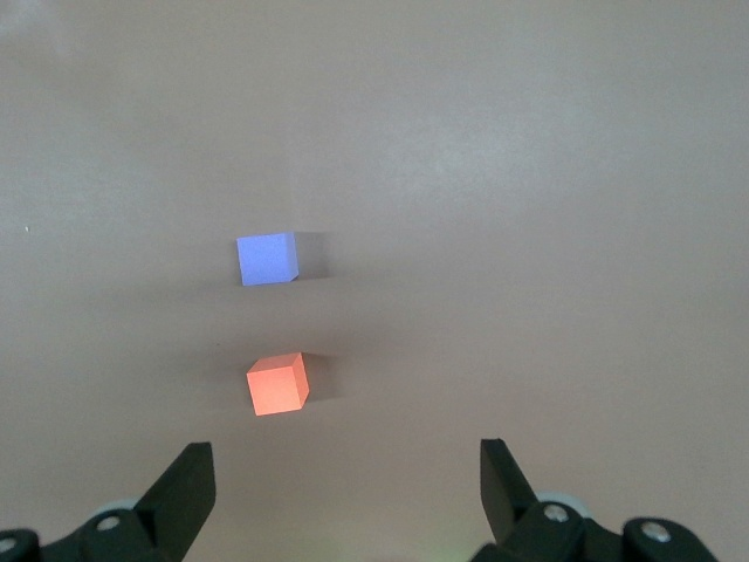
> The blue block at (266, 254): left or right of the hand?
For the blue block at (266, 254), it's left.
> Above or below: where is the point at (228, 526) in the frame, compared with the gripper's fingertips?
In the frame, the point at (228, 526) is below the gripper's fingertips.
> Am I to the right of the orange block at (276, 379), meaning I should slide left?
yes
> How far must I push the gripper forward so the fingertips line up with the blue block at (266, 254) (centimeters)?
Roughly 40.7 cm.
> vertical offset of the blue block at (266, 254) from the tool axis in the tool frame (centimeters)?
The TCP, moving up or down in the gripper's frame to center on the blue block at (266, 254), needs to go 4.8 cm up.
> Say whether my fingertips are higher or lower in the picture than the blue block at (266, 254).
The fingertips are lower in the picture.
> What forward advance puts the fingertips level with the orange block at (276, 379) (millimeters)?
418 mm along the approach axis.
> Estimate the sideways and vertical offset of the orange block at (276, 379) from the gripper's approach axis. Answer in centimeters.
Go 11.7 cm to the left and 11.6 cm down.
